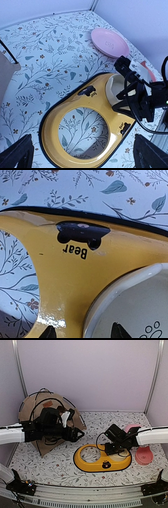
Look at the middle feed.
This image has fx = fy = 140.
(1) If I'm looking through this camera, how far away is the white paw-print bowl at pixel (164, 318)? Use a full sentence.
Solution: Relative to the camera, the white paw-print bowl at pixel (164, 318) sits at a depth of 4.6 in.
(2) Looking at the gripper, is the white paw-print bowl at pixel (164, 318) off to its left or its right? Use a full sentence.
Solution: With the gripper as reference, the white paw-print bowl at pixel (164, 318) sits to the right.
